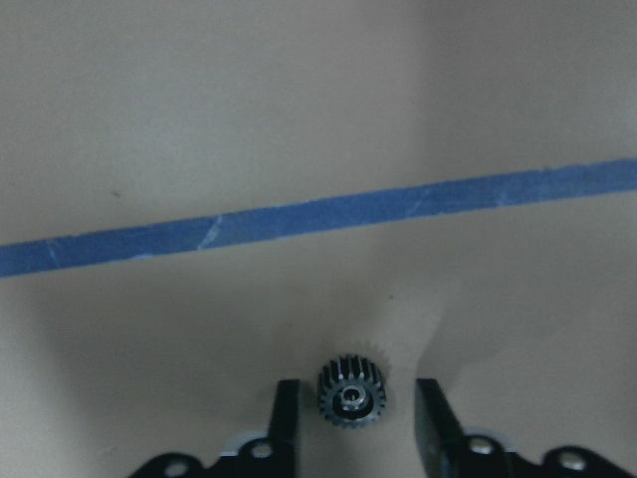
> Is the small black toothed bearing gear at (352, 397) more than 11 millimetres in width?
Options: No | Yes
Yes
